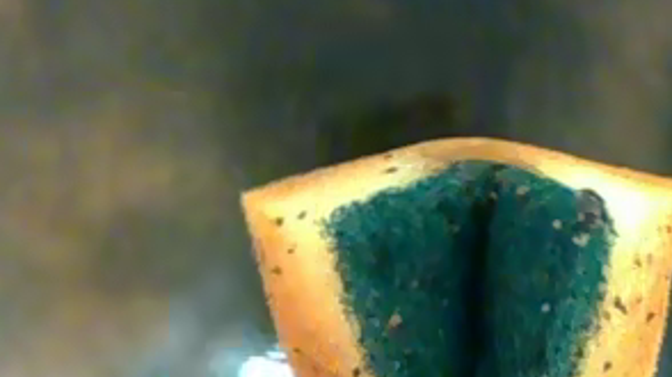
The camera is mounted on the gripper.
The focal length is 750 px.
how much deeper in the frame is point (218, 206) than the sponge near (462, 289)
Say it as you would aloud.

Eight centimetres.

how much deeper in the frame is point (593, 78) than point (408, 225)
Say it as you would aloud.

Seven centimetres.

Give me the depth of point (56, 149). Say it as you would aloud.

Sixteen centimetres.

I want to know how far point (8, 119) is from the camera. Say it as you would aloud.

Sixteen centimetres.

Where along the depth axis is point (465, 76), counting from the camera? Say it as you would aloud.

Fifteen centimetres.

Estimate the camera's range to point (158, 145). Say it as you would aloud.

Sixteen centimetres.

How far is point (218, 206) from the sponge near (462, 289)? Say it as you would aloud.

Eight centimetres.

